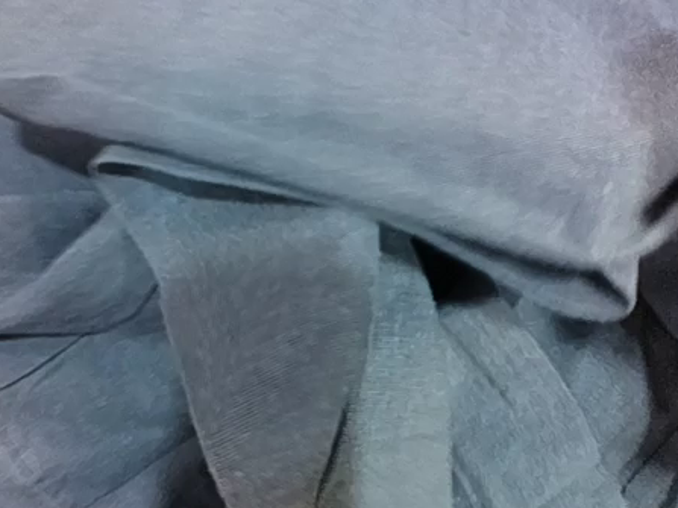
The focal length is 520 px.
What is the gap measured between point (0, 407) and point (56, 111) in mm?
94

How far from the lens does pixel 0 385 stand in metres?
0.131

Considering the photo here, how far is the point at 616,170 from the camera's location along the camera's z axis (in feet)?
0.366

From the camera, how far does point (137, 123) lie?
0.103 m

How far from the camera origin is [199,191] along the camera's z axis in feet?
0.368

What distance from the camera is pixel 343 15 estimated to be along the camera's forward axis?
117 mm

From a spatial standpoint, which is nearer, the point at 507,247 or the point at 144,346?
the point at 507,247

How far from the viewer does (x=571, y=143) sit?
11.1 centimetres

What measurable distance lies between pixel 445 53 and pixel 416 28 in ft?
0.034

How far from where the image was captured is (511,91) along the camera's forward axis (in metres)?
0.114

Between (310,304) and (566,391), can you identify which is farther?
(566,391)

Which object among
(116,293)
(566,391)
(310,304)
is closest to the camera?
(310,304)

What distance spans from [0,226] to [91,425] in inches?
2.55

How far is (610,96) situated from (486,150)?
4.5cm

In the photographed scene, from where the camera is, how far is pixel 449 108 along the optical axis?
0.110 m

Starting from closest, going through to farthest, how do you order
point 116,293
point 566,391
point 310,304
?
point 310,304 → point 116,293 → point 566,391

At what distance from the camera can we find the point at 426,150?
108 mm

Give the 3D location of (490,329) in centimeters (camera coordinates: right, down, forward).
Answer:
(4.6, 2.3, 15.2)

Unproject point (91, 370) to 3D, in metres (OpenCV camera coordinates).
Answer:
(-0.073, 0.035, 0.138)

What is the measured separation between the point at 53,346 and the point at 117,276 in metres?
0.041

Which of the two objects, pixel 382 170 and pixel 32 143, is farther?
pixel 32 143

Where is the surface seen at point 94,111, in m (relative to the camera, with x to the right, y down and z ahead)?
(-0.054, -0.032, 0.102)

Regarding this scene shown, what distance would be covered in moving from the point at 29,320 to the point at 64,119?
0.190 ft
